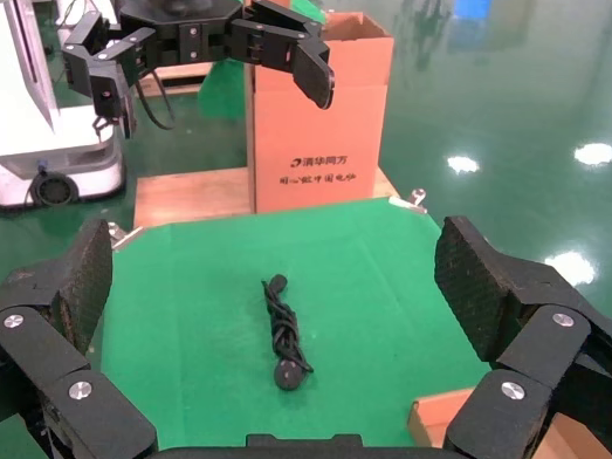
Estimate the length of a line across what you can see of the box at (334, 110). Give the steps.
Real size ≈ 38.8 cm
Opposite edges: (247, 114), (384, 109)
Size in the image = √((384 - 247)² + (114 - 109)²) = 137 px
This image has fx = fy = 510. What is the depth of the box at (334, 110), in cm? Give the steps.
Distance from the camera = focal length × real size / size in the image = 510 × 38.8 / 137 = 144.4 cm
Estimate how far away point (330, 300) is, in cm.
76.2
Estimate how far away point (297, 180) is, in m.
1.555
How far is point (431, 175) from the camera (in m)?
2.070
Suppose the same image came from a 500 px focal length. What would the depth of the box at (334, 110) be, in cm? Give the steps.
Distance from the camera = focal length × real size / size in the image = 500 × 38.8 / 137 = 141.6 cm
